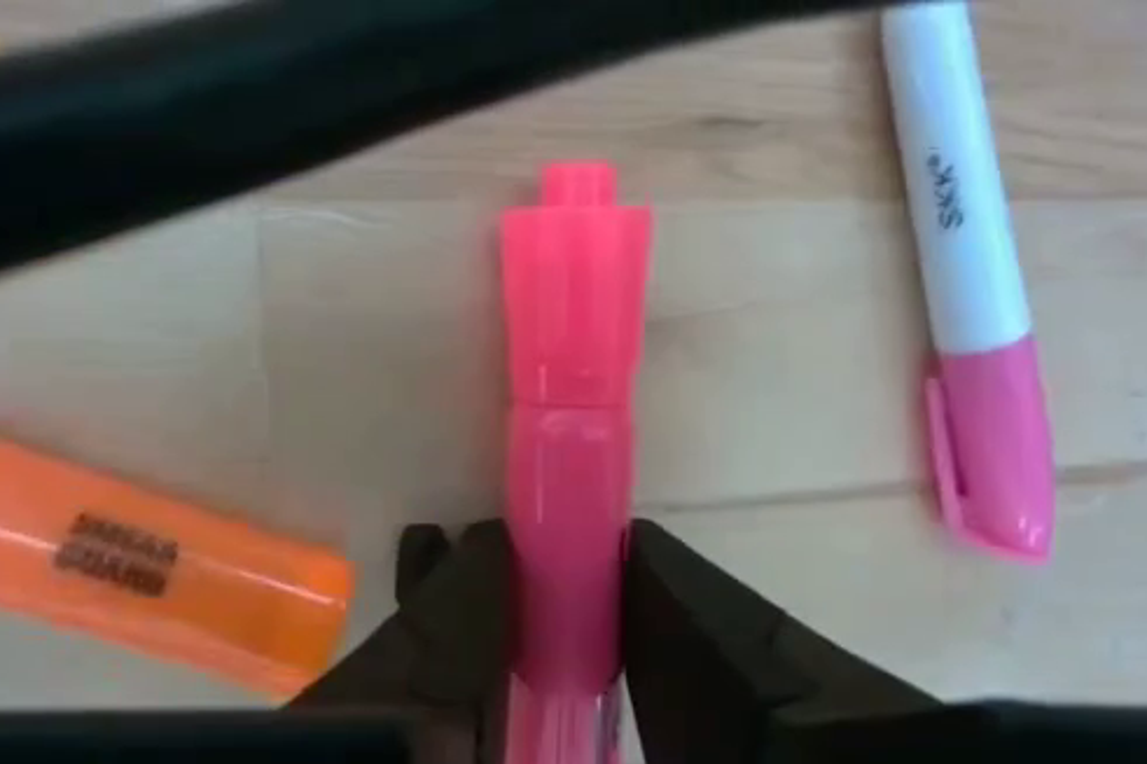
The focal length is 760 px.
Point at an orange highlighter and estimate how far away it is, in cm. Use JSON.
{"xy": [26, 526], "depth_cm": 8.2}
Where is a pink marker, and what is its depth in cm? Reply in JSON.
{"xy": [571, 421], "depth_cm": 9.0}
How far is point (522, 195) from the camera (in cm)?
9.3
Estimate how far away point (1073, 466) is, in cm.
11.9
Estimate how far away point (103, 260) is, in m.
0.09
